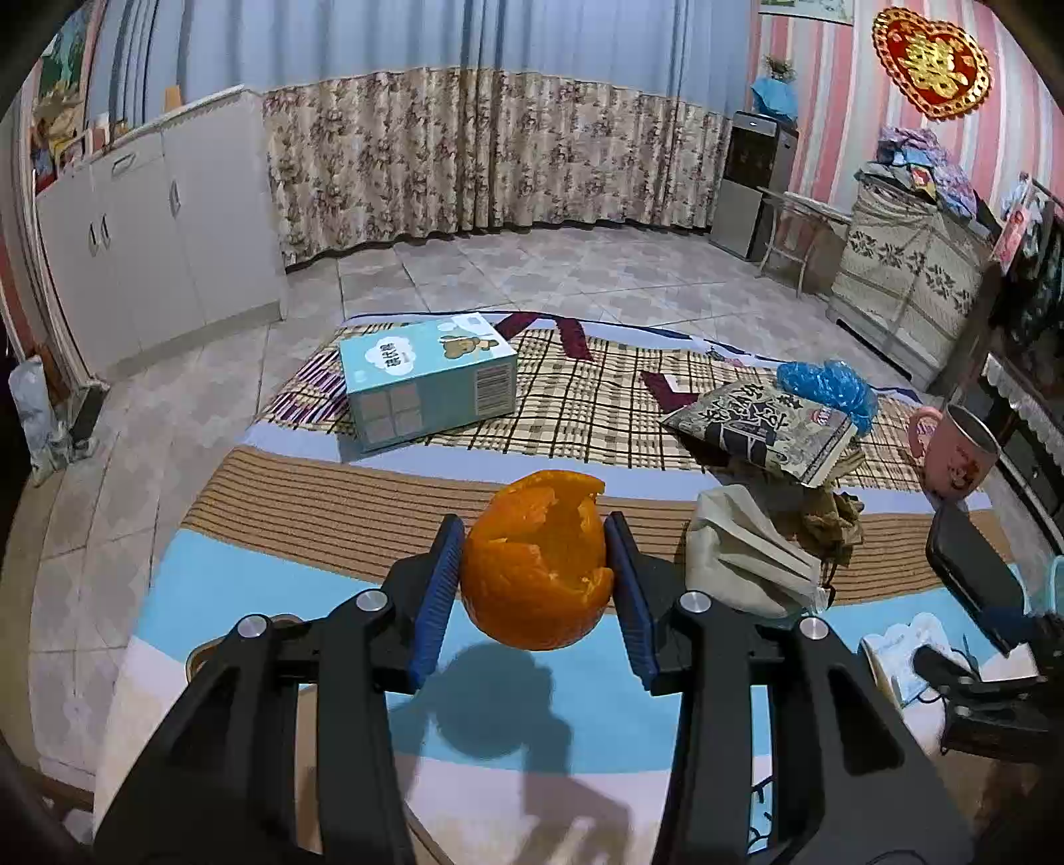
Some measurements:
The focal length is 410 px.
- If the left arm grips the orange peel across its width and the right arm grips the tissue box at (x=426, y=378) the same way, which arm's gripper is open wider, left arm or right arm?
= right arm
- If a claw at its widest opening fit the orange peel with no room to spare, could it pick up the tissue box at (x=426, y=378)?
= no
